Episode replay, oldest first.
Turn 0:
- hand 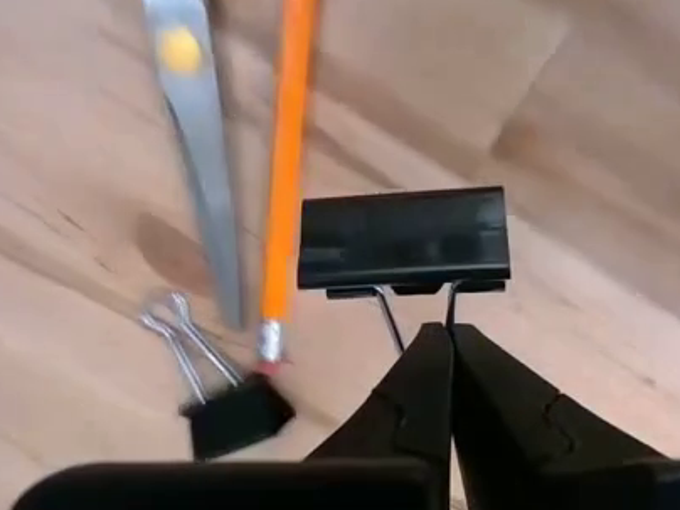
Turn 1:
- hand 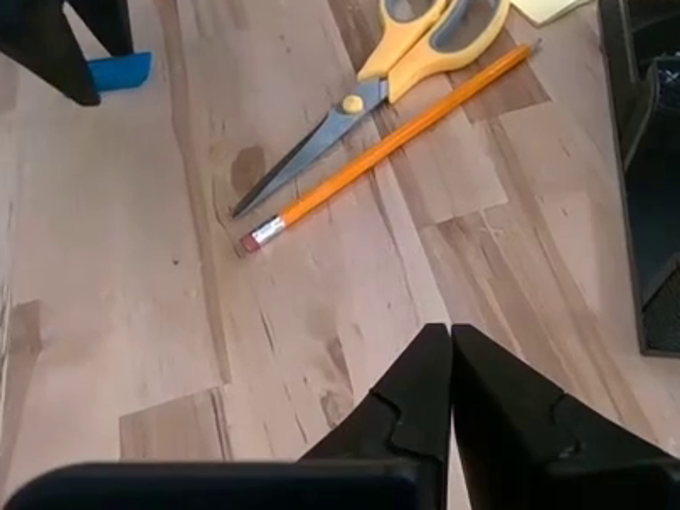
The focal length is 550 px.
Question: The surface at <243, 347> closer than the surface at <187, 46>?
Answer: yes

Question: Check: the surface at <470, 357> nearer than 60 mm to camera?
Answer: no

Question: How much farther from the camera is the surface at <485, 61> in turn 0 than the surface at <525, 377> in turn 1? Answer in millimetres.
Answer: 45 mm

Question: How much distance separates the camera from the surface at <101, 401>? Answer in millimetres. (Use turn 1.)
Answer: 216 mm

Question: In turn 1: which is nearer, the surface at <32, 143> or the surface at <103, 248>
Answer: the surface at <103, 248>

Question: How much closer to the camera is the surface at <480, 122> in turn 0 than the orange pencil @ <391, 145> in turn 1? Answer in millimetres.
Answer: 125 mm

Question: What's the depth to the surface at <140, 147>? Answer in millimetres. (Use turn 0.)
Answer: 154 mm

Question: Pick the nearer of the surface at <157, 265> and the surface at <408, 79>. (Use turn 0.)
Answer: the surface at <408, 79>

